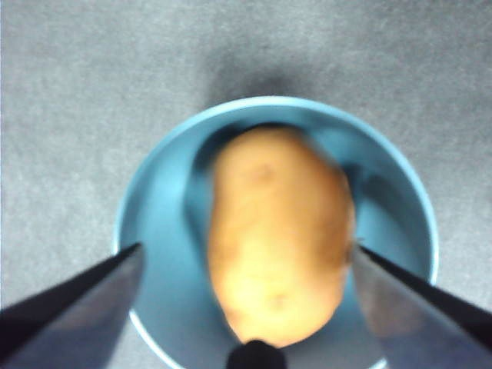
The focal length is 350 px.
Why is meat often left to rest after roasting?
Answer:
Resting helps the meat hold on to its juices when it is cut.
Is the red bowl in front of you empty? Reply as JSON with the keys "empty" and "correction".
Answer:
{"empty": false, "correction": "The bowl is blue, not red, and there is an object in it."}
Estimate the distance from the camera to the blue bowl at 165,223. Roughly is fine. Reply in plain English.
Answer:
Depth: 6 inches.
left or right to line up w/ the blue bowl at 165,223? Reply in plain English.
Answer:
Pretty sure it's left.
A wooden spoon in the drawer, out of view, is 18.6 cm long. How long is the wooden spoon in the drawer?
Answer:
The wooden spoon is 18.6 cm long.
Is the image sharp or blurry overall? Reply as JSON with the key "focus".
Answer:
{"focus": "blurry"}
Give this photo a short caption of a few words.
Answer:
Yellowish-brown lump in a blue bowl
